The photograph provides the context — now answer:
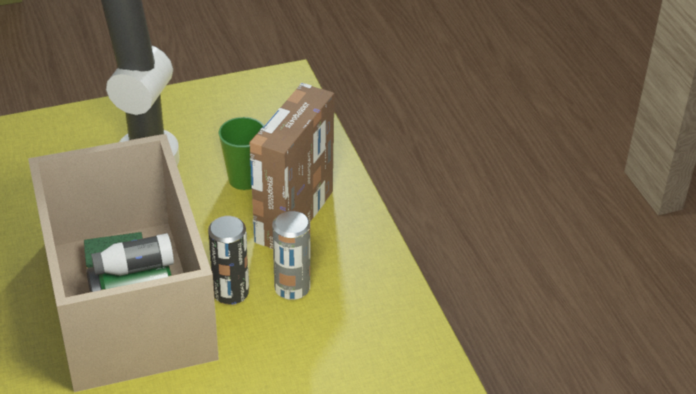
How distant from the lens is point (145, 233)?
1918 millimetres

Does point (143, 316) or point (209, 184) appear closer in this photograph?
point (143, 316)

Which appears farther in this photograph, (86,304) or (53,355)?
(53,355)

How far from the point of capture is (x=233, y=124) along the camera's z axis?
1982 mm

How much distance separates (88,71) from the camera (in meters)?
3.527

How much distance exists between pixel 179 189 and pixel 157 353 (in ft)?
0.755

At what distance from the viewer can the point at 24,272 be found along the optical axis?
6.090ft

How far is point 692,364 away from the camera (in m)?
2.770

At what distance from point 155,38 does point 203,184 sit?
173.6 cm

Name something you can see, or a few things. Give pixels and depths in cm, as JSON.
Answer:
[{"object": "box", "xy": [293, 160], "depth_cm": 180.1}, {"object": "cup", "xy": [239, 149], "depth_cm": 193.1}]

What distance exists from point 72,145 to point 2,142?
117 mm

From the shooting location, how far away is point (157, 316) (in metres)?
1.644

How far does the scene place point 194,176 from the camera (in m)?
2.024

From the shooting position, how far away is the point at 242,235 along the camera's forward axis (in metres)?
1.735

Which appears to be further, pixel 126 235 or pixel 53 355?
pixel 126 235

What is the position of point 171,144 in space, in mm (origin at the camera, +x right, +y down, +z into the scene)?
(-287, -86, 2029)

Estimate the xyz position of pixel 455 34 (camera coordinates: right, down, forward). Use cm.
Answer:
(31.7, -48.2, 370.1)

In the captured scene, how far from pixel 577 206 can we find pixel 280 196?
1.490 meters
